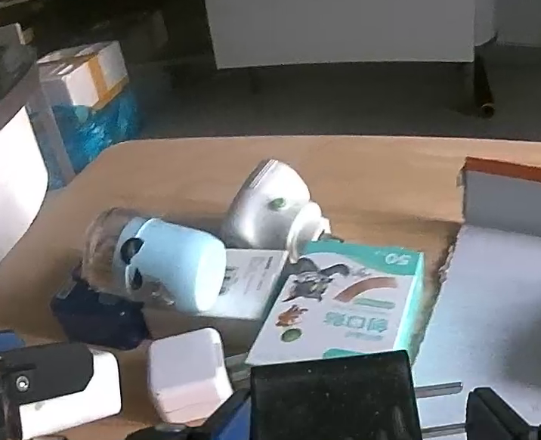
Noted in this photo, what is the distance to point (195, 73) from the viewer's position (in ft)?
5.514

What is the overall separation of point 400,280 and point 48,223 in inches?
12.09

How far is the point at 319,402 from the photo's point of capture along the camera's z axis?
12.1 cm

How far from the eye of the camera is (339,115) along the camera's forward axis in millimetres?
1352

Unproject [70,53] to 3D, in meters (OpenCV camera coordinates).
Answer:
(-0.521, -0.428, 1.346)

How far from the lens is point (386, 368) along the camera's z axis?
0.406ft

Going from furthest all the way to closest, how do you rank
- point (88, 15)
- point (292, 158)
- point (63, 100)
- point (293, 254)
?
point (88, 15), point (63, 100), point (292, 158), point (293, 254)

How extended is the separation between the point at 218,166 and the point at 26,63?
42.2 centimetres

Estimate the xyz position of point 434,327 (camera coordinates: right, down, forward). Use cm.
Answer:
(8.6, 5.7, 28.5)

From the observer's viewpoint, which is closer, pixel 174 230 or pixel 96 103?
pixel 174 230

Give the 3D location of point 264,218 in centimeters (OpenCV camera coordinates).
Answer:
(-0.4, -0.1, 33.4)

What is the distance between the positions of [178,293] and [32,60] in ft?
1.987

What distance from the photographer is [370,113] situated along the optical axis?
4.390 ft

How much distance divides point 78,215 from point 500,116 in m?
1.078

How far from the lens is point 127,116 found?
1.394m

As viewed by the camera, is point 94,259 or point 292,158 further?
point 292,158

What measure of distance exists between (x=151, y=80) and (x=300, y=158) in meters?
1.200

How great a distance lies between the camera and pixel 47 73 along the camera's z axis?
1251mm

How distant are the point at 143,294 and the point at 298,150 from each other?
23.4 cm

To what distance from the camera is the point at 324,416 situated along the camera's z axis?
119 millimetres

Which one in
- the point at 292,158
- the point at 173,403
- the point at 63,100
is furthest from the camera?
the point at 63,100

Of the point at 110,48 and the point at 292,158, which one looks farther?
the point at 110,48

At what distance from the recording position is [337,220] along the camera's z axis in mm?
384
